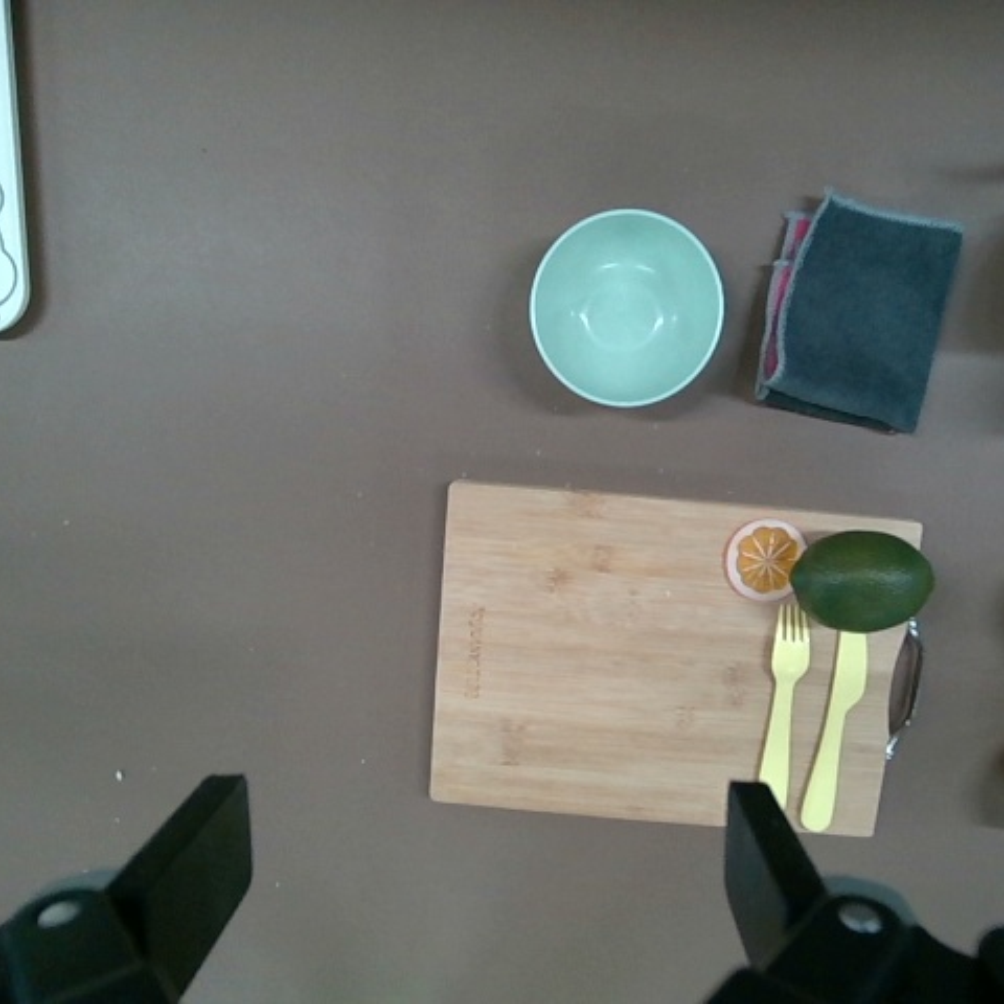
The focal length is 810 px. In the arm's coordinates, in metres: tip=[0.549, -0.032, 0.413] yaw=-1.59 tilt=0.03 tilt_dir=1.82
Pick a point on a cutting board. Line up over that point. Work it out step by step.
Cutting board: pixel (597, 651)
Where the gripper would land: (546, 519)
Gap right in the image ~ 0.035 m
Gap up in the image ~ -0.095 m
Image right, in the arm's axes = (cos(yaw), sin(yaw)) = (cos(-1.59), sin(-1.59)) = (-0.019, -1.000)
Image up, in the arm's axes = (-sin(yaw), cos(yaw)) = (1.000, -0.019)
Move = gap right * image right + gap up * image up = 0.035 * (-0.019, -1.000) + (-0.095) * (1.000, -0.019) = (-0.096, -0.033) m
New position = tip + move = (0.549, -0.032) + (-0.096, -0.033) = (0.453, -0.065) m
Length of the move = sqrt((-0.096)**2 + (-0.033)**2) = 0.102 m
Lined up to begin with (within 0.02 m)? 0.102 >= 0.02, so no
